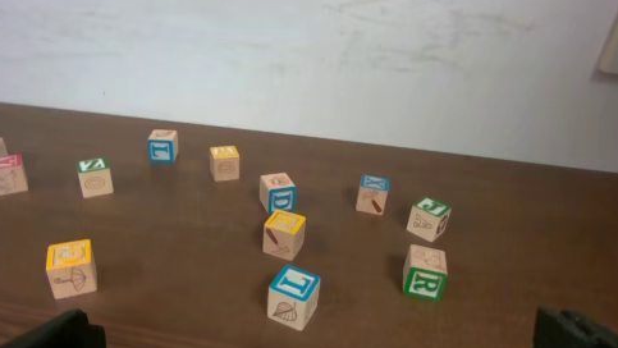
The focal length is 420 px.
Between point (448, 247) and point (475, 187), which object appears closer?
point (448, 247)

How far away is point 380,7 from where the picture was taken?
0.541m

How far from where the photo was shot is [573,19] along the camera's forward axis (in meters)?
0.532

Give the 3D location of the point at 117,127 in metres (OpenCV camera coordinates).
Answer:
(-0.281, -0.068, 0.599)

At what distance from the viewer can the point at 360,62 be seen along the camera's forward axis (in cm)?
57.5

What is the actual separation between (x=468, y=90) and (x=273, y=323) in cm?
43.4

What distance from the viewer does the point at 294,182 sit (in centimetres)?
50.7

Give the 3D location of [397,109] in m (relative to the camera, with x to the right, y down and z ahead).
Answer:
(0.126, -0.093, 0.603)

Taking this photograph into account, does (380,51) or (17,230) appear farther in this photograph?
(380,51)

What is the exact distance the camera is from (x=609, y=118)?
0.589m

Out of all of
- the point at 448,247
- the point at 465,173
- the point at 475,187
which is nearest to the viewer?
the point at 448,247

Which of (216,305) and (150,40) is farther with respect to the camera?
(150,40)

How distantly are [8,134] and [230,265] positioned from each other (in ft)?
1.333

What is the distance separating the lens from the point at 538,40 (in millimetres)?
547

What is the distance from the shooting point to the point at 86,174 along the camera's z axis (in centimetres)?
42.2

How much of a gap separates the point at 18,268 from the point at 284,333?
22.8 centimetres

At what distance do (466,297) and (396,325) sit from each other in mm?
78

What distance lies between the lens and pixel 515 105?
1.932ft

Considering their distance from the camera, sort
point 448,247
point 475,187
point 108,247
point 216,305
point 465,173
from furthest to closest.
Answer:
point 465,173
point 475,187
point 448,247
point 108,247
point 216,305

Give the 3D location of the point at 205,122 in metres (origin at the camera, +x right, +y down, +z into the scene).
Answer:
(-0.159, -0.079, 0.634)

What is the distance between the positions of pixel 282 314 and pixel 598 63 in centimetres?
53.2

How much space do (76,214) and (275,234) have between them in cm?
20.8

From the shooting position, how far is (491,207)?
498 millimetres
